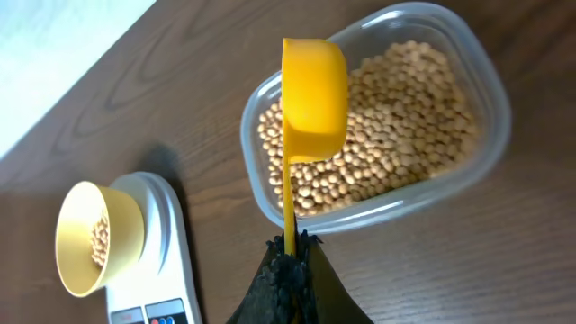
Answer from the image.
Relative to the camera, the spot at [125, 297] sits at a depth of 35.4cm.
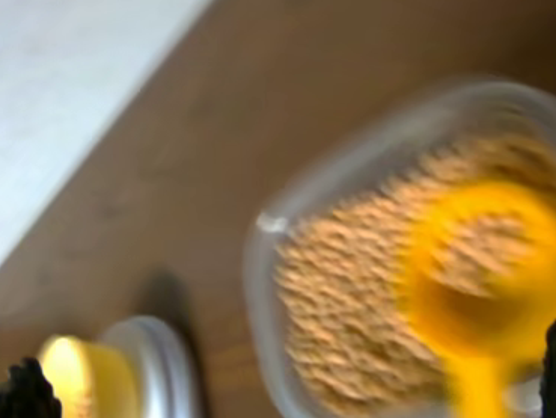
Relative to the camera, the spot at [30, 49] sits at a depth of 47.8cm.
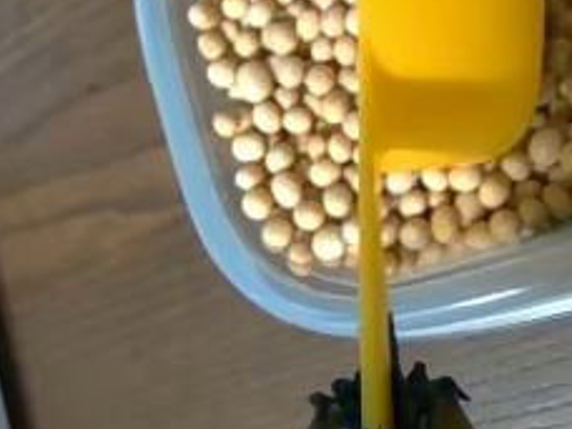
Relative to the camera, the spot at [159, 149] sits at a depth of 27.4cm.
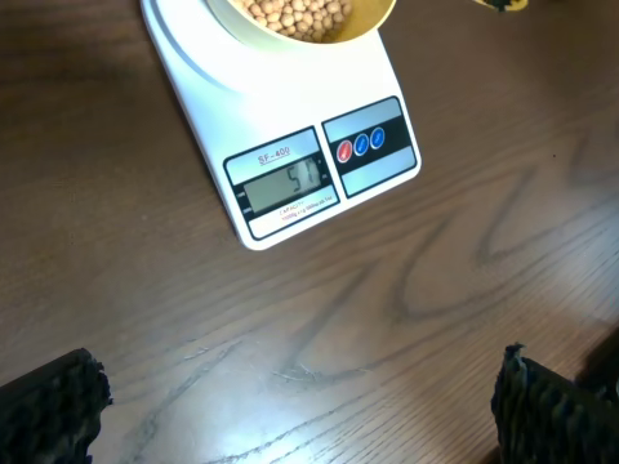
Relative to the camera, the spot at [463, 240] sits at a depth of 35.3cm.
